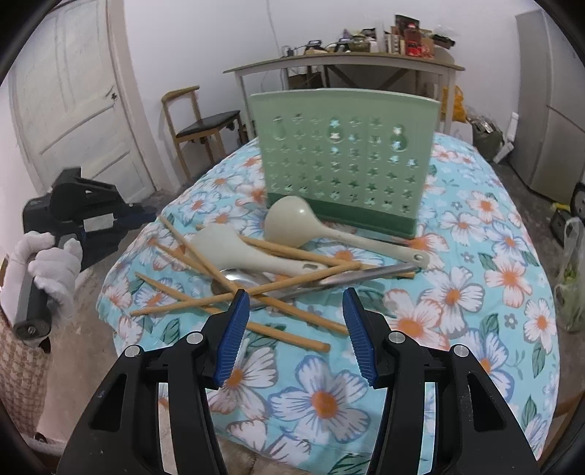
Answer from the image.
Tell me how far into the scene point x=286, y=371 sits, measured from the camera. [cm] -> 14.0 cm
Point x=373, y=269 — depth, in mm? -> 187 mm
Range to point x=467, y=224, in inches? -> 8.5 in
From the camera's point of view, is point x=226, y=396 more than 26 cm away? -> no
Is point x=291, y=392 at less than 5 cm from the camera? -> no
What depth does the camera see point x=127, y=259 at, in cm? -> 24.7 cm
